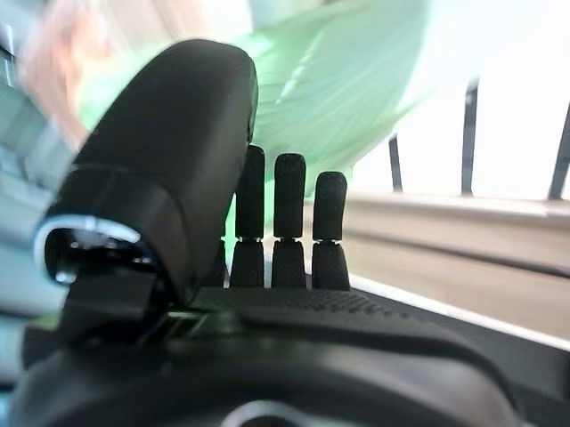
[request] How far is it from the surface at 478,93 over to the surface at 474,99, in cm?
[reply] Around 0.6 cm.
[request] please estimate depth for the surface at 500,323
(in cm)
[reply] Around 23.9 cm.
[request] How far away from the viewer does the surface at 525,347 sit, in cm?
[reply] Around 23.9 cm.
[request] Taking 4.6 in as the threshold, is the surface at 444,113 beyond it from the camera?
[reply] Yes.
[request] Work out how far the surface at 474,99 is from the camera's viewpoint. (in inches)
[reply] Around 10.4 in.
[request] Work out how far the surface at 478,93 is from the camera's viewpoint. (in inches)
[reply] Around 10.2 in.
